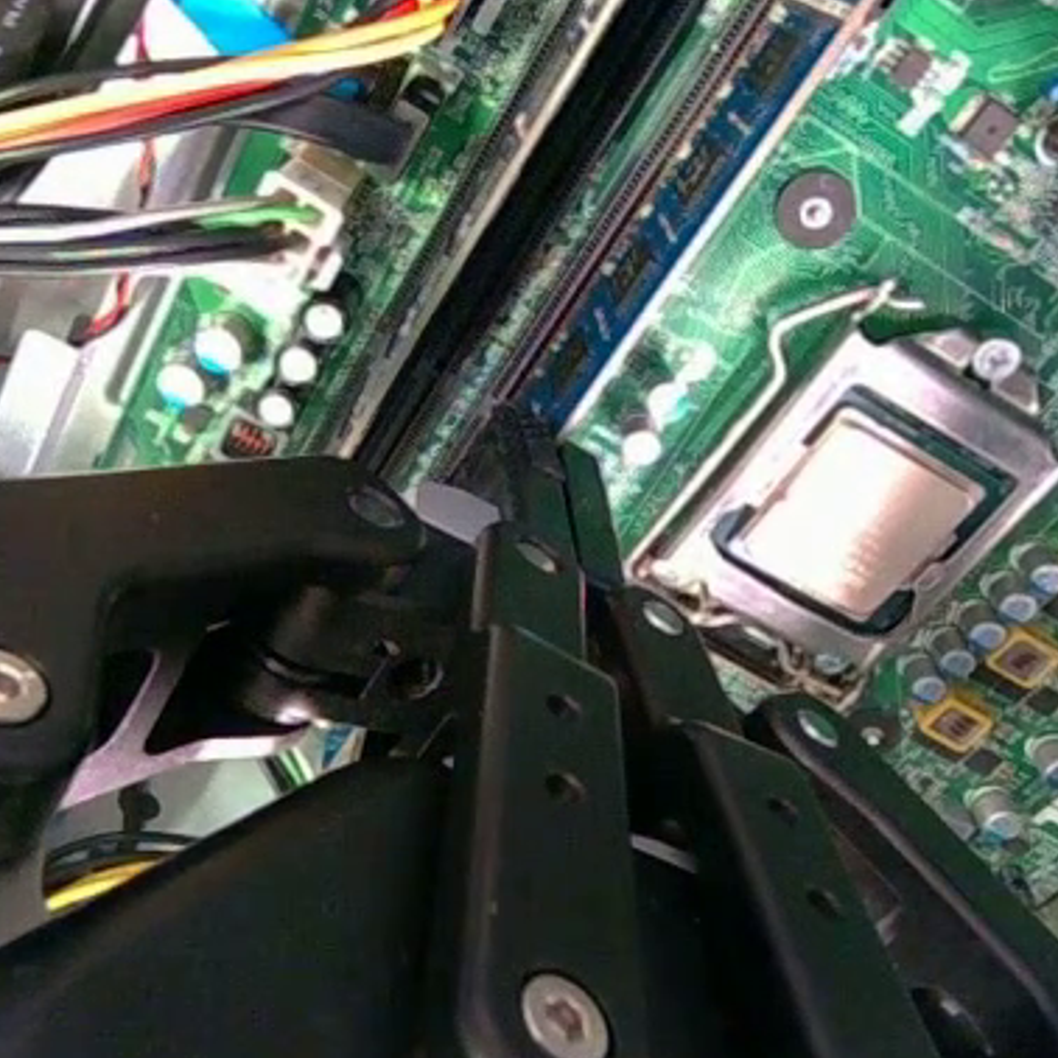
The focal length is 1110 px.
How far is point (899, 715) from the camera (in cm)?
21.6
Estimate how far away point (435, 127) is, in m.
0.164
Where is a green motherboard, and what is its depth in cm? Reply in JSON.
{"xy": [911, 208], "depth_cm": 16.6}
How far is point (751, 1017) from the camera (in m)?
0.079
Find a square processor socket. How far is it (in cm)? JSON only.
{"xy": [866, 510], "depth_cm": 18.7}
